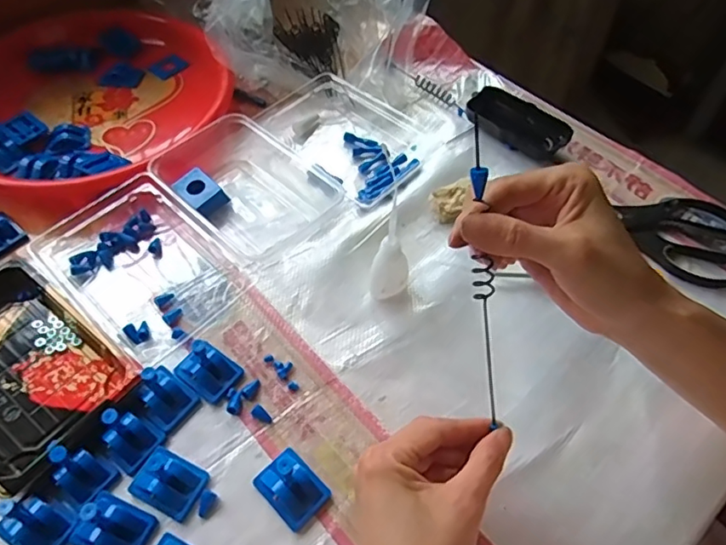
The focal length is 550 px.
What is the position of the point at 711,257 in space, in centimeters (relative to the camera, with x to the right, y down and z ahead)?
(31.2, -1.4, 50.1)

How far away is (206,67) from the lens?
0.637 metres

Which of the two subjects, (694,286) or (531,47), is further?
(531,47)

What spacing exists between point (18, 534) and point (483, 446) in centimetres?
29.0

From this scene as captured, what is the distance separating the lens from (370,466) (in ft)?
1.028

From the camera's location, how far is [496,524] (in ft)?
1.206

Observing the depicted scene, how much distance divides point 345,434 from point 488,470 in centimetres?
11.6

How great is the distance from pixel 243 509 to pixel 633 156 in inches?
19.92

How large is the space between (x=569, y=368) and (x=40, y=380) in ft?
1.315

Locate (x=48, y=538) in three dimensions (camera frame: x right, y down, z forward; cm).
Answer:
(-19.8, 16.6, 35.0)

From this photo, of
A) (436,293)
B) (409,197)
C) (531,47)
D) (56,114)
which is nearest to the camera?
(436,293)

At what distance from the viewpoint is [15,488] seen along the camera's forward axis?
0.359 metres

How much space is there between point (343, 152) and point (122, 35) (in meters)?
0.326

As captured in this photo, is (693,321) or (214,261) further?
(214,261)

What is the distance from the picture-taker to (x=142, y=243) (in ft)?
1.662

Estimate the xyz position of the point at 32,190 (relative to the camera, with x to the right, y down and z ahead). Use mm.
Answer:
(-303, -76, 499)

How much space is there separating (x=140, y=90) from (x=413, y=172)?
0.338m

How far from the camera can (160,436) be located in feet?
1.294

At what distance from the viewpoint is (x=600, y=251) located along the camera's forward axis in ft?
0.942

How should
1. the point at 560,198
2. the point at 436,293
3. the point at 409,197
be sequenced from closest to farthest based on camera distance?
the point at 560,198, the point at 436,293, the point at 409,197

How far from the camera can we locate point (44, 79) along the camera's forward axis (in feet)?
2.070

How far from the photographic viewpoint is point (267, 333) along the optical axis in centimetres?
44.5
